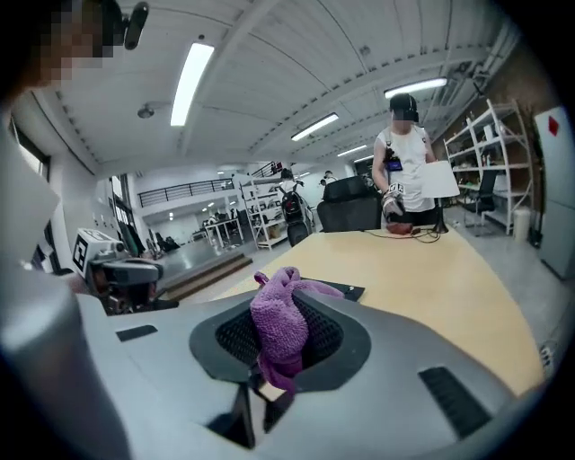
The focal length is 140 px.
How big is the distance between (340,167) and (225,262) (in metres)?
5.032

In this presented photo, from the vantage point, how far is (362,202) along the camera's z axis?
920mm

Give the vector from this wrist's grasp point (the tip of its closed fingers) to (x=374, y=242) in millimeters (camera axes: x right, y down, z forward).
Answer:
(503, 34, 571)

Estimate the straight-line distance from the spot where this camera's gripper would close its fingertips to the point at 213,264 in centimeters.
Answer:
307.4

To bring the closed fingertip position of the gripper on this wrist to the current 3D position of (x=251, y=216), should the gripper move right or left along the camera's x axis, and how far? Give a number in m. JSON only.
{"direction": "left", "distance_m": 0.957}

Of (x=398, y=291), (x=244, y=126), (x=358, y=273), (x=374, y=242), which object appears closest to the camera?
(x=398, y=291)

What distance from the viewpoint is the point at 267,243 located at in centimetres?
359.8

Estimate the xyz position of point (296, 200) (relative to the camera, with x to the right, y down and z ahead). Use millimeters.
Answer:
(163, -366, 1891)

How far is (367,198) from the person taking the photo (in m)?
0.897

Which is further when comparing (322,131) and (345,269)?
(322,131)

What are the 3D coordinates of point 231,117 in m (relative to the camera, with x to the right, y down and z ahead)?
(-0.988, -2.003, 1.987)

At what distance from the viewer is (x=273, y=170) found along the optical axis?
14.458 ft

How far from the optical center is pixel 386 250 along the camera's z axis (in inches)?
21.95

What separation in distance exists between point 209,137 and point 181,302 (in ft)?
10.511

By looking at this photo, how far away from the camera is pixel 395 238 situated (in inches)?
24.69

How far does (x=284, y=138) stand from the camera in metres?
3.201

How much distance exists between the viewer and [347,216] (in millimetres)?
1002

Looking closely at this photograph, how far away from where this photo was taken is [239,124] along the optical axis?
7.471 ft

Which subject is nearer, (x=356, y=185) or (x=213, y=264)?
(x=356, y=185)

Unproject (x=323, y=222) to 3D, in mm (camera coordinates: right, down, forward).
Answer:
(326, -36, 1125)

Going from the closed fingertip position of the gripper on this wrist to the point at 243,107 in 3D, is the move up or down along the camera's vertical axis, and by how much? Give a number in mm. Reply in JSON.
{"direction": "up", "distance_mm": 2102}

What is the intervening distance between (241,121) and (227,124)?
269 mm

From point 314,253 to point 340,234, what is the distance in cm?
31.2

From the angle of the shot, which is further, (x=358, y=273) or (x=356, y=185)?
(x=356, y=185)

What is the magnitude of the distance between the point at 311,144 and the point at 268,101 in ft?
8.195

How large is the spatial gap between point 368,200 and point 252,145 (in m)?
3.457

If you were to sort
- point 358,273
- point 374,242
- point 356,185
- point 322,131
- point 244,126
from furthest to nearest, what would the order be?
point 322,131, point 244,126, point 356,185, point 374,242, point 358,273
